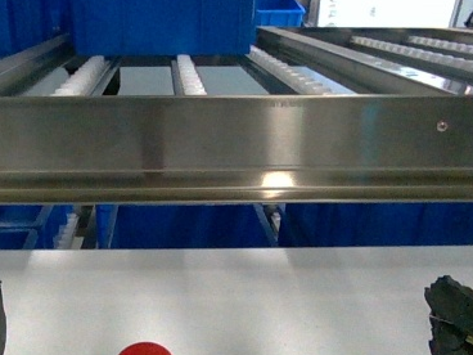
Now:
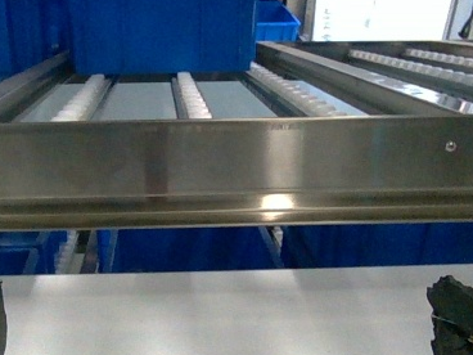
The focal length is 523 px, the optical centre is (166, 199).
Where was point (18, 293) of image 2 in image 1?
[15, 266]
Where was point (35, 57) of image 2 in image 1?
[35, 38]
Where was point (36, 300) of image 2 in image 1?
[33, 273]
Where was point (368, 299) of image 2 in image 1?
[358, 277]
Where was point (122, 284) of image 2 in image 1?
[116, 260]
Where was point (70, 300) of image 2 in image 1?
[64, 274]
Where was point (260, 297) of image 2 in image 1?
[251, 274]
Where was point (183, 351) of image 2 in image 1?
[173, 324]
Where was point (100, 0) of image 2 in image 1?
out of view
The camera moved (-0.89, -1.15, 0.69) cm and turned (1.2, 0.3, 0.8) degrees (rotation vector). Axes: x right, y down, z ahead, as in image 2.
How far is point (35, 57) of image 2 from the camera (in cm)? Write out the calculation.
Match in image 1: (35, 38)
Lens distortion: small
Without the rotation = (35, 38) rotated by (-1.2, -0.3, -0.8) degrees = (31, 52)
Parallax in y = 52 - 57 = -5 px, too small to triangulate
Estimated depth ≈ 89.4 cm
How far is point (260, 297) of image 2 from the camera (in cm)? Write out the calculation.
Match in image 1: (251, 274)
Lens distortion: small
Without the rotation = (251, 274) rotated by (-1.2, -0.3, -0.8) degrees = (250, 284)
Parallax in y = 284 - 297 = -13 px
Pixels from centre = 284 - 199 = 85 px
Depth = (focal length × move down - pixels from centre × move ahead) / parallax = (523 × (-1.15) - 85 × 0.69) / (-13) = (-601.45 - 58.65) / (-13) = -660.1 / (-13) = 50.8 cm
